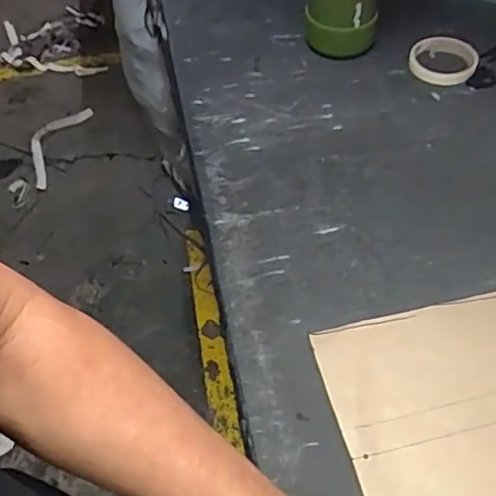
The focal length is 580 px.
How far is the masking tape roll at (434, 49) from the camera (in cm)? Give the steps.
Endpoints: (408, 61), (479, 61)
Real size ≈ 9.2 cm
Apparent size = 479 − 408 = 71 px
Depth = focal length × real size ÷ apparent size = 580 × 9.2 ÷ 71 = 75.2 cm
